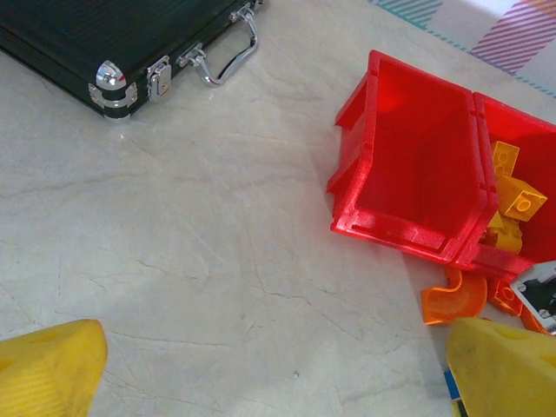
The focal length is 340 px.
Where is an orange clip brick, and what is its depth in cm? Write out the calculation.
Pixel: (464, 299)
Endpoints: (421, 296), (486, 293)
Span in pixels = sqrt((486 - 421)**2 + (296 - 293)**2) = 65 px
Real span ~ 6.5 cm
Depth = focal length * real span / span in pixels = 340 * 6.5 / 65 = 34.0 cm
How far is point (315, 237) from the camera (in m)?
0.319
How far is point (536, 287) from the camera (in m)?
0.219
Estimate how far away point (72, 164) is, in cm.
28.3
